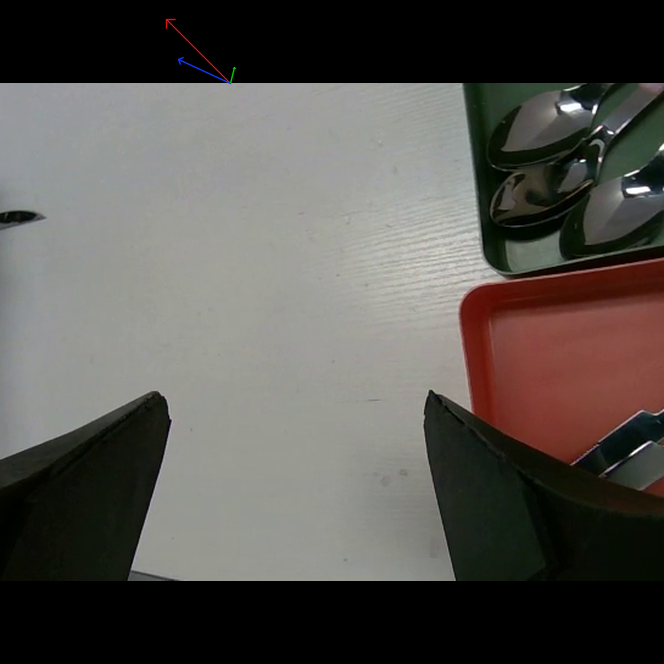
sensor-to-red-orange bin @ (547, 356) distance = 11.2 inches
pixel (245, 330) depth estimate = 15.1 inches
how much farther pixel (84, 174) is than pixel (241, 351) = 3.6 inches
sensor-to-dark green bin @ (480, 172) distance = 11.0 inches
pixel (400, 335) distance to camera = 12.8 inches
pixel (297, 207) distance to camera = 14.3 inches
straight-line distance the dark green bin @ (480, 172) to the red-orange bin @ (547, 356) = 4.5 inches
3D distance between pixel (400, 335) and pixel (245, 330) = 5.1 inches
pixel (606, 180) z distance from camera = 10.7 inches
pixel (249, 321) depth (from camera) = 15.0 inches
